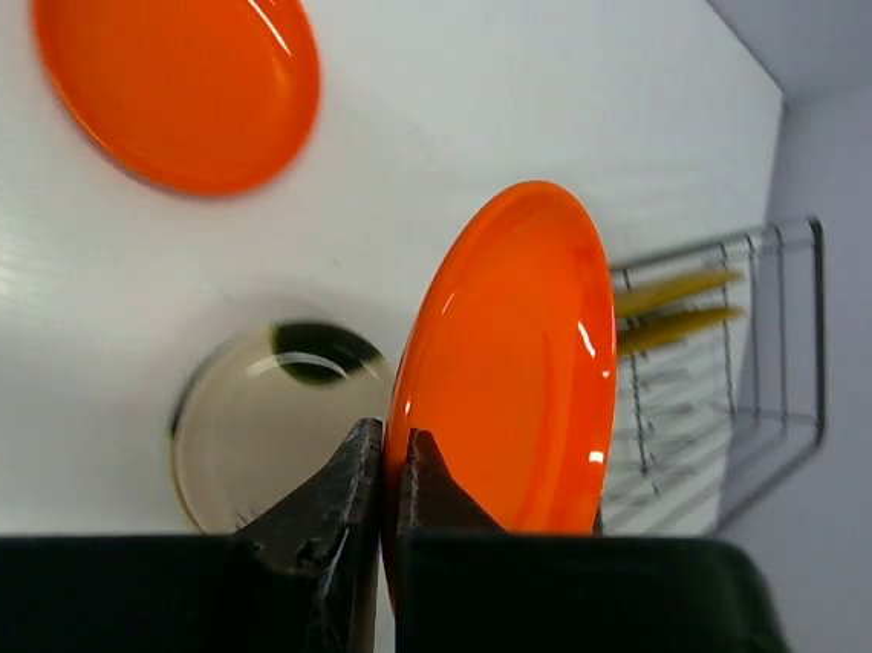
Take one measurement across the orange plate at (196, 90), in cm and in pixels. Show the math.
True size ≈ 14.0 cm
Opposite edges: (61, 97), (317, 97)
Apparent size = 317 − 61 = 256 px
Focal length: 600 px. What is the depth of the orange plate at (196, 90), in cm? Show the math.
Distance from the camera = focal length × true size ÷ apparent size = 600 × 14.0 ÷ 256 = 32.8 cm
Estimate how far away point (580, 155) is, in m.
0.544
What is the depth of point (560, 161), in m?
0.528
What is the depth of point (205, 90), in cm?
33.5
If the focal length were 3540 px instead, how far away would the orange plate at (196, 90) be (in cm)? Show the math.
Distance from the camera = focal length × true size ÷ apparent size = 3540 × 14.0 ÷ 256 = 193.6 cm
